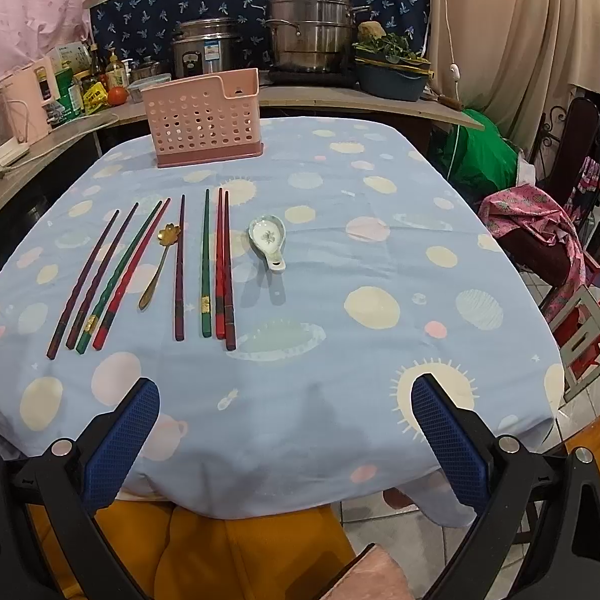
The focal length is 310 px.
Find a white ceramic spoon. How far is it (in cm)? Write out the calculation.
Position in the image: (269, 238)
Endpoints: (250, 244), (284, 244)
Apparent size = 284 − 250 = 34 px
Real size ≈ 3.4 cm
Depth = focal length × real size / apparent size = 310 × 3.4 / 34 = 31.0 cm
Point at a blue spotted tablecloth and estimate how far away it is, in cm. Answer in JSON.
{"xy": [335, 359], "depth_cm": 22.2}
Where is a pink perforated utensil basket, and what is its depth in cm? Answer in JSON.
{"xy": [205, 117], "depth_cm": 41.6}
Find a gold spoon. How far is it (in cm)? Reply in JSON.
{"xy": [157, 273], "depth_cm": 29.1}
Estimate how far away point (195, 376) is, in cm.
21.5
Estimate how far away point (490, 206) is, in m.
0.813
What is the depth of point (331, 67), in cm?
78.0
